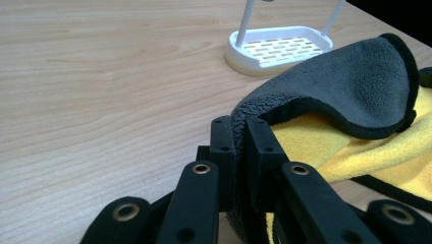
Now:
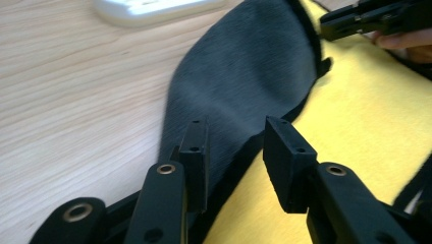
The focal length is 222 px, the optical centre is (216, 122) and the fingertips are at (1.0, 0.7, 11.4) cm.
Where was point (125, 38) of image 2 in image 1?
[252, 84]
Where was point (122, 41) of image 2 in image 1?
[250, 86]
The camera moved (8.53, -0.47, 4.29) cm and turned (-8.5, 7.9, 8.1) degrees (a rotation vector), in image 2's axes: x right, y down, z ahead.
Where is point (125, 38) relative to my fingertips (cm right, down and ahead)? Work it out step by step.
In image 1: (252, 84)
Lens distortion: small
Without the rotation = (252, 84) rotated by (8.5, -7.9, -8.1) degrees = (214, 47)
Parallax in x = 214 − 125 = 89 px
Pixels from centre = 214 − 216 = -2 px
Depth = (focal length × move right − pixels from centre × move ahead) ÷ parallax = (222 × 8.53 − (-2) × 4.29) ÷ 89 = (1893.66 − (-8.58)) ÷ 89 = 1902.24 ÷ 89 = 21.4 cm
Right of the camera ≈ -8.8 cm
Down from the camera ≈ -8.2 cm
From the fingertips = (right, down, depth) − fingertips = (-8.8, -8.2, 21.4) − (1.0, 0.7, 11.4) = (-9.8, -8.9, 10.0) cm
Between the fingers? no
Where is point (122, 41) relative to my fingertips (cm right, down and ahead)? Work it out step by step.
In image 1: (250, 86)
Lens distortion: small
Without the rotation = (250, 86) rotated by (8.5, -7.9, -8.1) degrees = (212, 49)
Parallax in x = 212 − 122 = 90 px
Pixels from centre = 212 − 216 = -4 px
Depth = (focal length × move right − pixels from centre × move ahead) ÷ parallax = (222 × 8.53 − (-4) × 4.29) ÷ 90 = (1893.66 − (-17.16)) ÷ 90 = 1910.82 ÷ 90 = 21.2 cm
Right of the camera = (x − centre x) × depth ÷ focal length = (122 − 216) × 21.2 ÷ 222 = -9.0 cm
Down from the camera = (y − centre y) × depth ÷ focal length = (41 − 122) × 21.2 ÷ 222 = -7.7 cm
From the fingertips = (right, down, depth) − fingertips = (-9.0, -7.7, 21.2) − (1.0, 0.7, 11.4) = (-10.0, -8.4, 9.8) cm
Between the fingers? no
